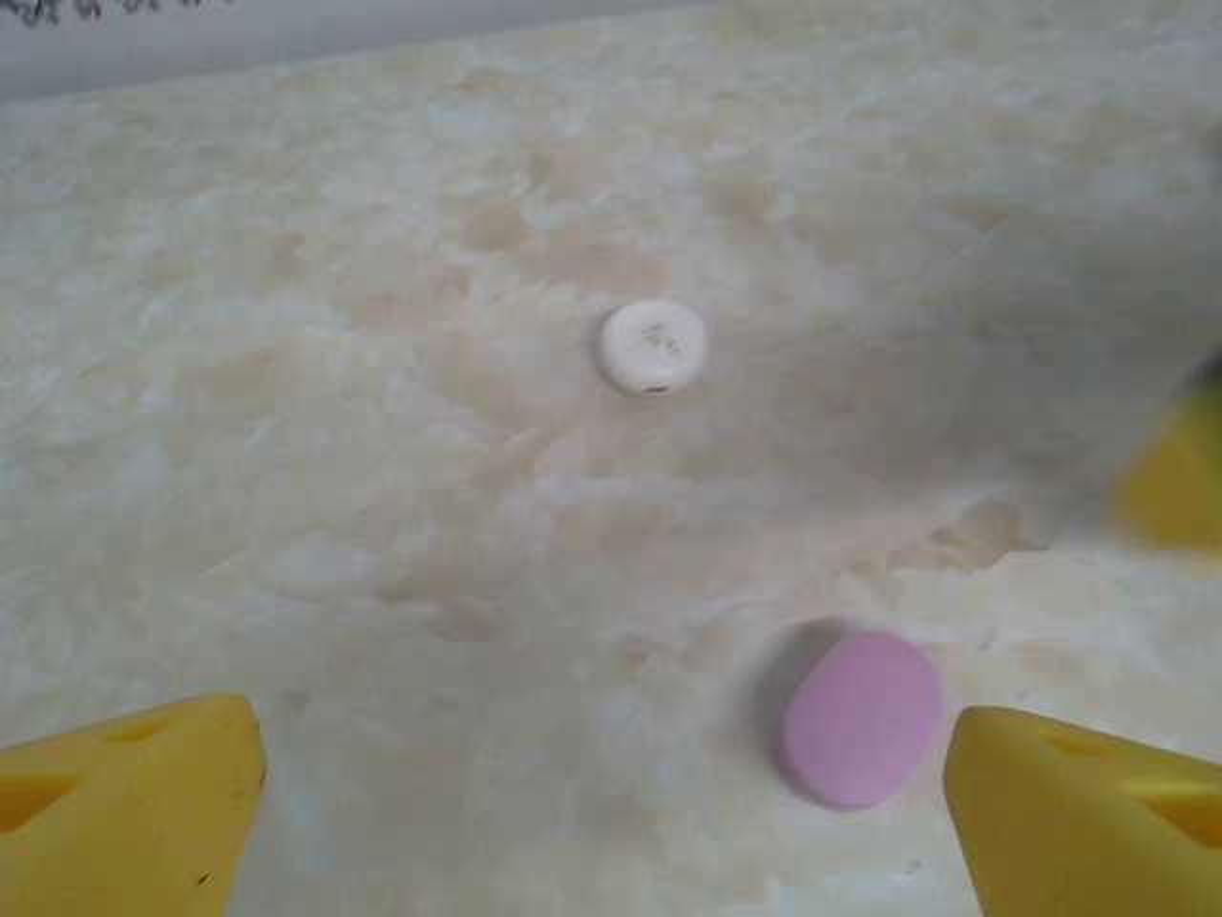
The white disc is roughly 4.8 centimeters across.
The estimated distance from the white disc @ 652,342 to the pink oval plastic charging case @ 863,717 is 17.1 centimeters.
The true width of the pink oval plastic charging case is 4.1 centimeters.
